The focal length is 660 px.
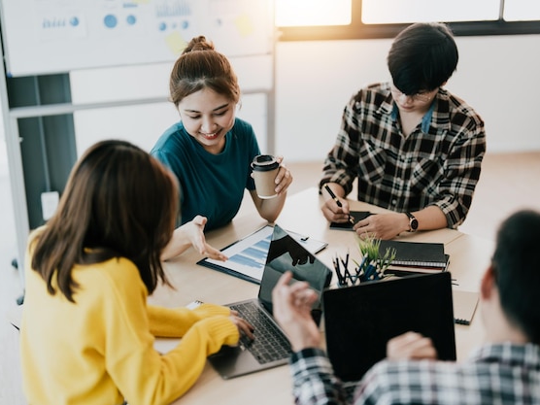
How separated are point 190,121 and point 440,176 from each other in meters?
0.86

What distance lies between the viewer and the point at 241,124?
2.13 m

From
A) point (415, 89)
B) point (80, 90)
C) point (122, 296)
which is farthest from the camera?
point (80, 90)

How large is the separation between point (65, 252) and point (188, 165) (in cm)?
79

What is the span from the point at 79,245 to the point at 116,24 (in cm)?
200

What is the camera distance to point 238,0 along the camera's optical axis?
323 cm

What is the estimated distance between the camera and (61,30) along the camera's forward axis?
9.40 feet

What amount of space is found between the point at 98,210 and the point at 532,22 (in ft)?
14.2

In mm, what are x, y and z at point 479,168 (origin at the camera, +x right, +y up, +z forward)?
(672, 109, 2111)

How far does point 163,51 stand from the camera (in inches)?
122

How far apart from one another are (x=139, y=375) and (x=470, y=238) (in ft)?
3.75

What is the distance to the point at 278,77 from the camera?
446 cm

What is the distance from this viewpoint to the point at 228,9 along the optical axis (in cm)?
321

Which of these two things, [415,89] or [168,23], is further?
[168,23]

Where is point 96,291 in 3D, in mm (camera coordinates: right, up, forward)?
(-311, -160, 1186)

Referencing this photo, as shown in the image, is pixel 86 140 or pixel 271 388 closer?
pixel 271 388

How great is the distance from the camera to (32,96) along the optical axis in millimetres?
3290

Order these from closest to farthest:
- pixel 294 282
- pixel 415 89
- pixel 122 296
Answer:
1. pixel 122 296
2. pixel 294 282
3. pixel 415 89

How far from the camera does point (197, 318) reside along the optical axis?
146 cm

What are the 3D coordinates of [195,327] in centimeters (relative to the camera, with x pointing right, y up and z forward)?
(-15, -26, 136)

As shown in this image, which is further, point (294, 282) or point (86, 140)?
point (86, 140)

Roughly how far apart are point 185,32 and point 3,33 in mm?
809

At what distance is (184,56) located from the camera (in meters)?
1.89
